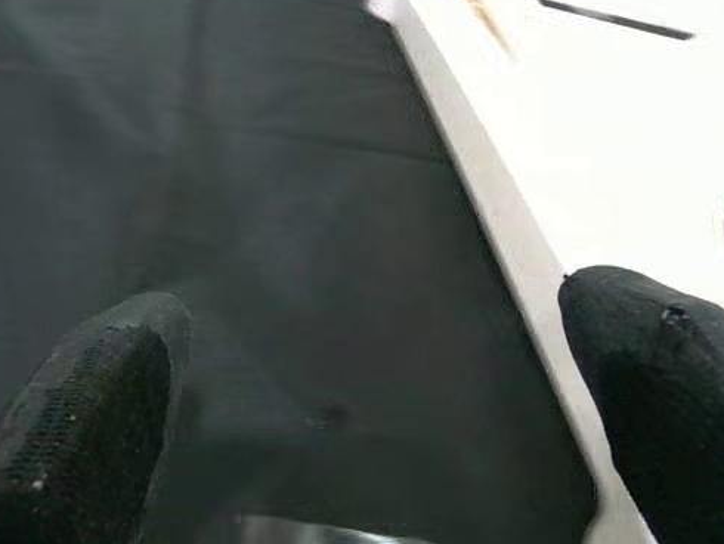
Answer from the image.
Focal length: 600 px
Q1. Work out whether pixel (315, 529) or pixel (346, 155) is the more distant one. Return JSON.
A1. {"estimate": "pixel (346, 155)"}

